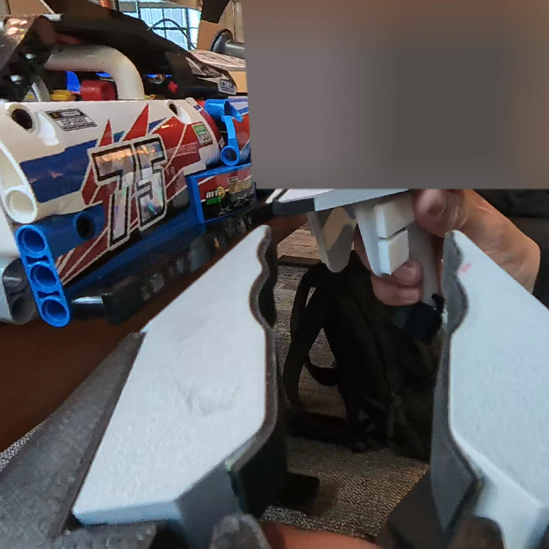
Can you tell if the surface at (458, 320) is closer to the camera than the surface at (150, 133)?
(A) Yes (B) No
A
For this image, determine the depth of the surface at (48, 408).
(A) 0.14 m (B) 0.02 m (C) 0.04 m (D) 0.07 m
A
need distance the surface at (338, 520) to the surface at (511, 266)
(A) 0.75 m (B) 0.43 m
A
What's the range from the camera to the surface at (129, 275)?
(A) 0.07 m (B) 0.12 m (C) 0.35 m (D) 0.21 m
B
